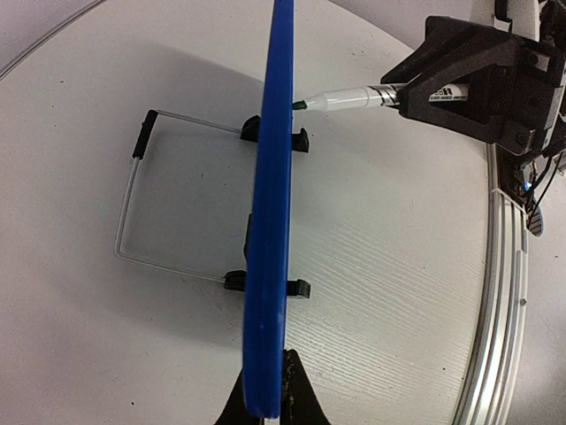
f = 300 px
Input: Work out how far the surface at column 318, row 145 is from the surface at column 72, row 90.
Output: Approximately 306 mm.
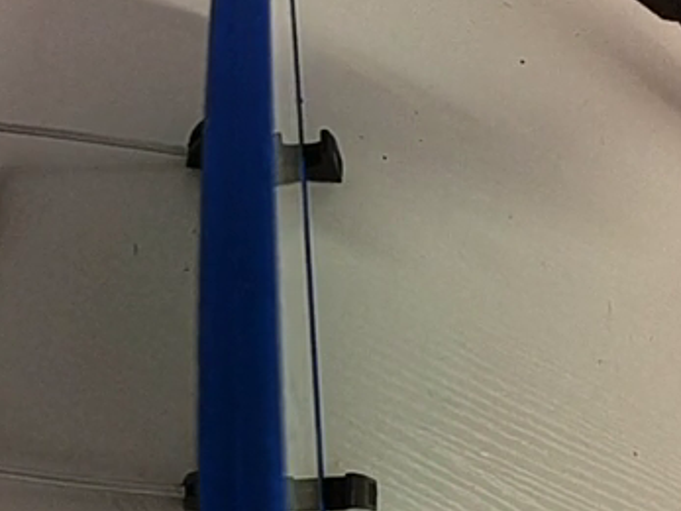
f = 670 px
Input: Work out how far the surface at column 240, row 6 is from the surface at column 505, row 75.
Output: Approximately 384 mm.
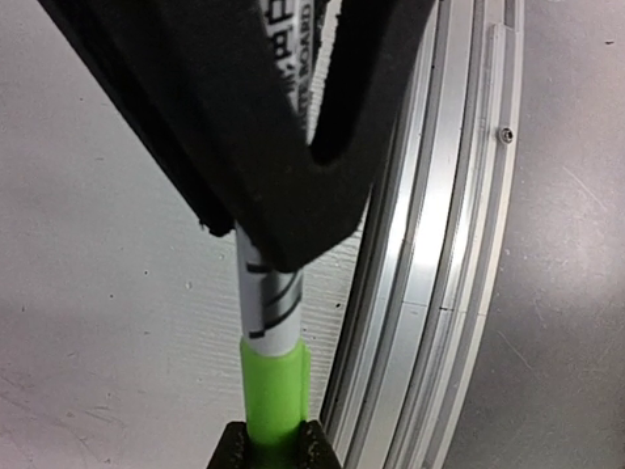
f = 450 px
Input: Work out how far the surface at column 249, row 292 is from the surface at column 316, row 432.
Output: Approximately 42 mm.
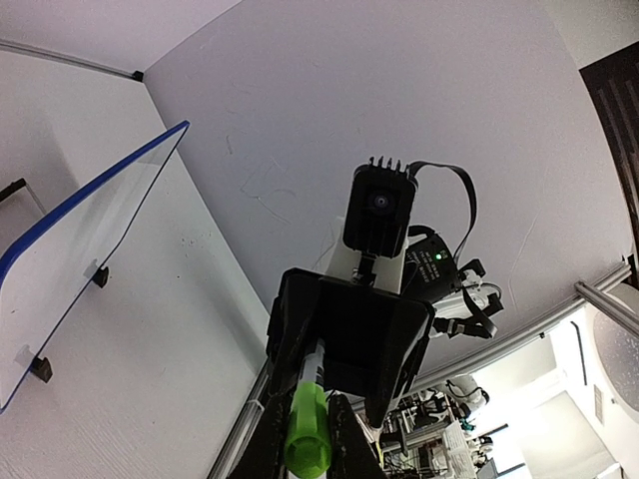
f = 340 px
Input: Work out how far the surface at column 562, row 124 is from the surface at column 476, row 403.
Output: Approximately 1785 mm.
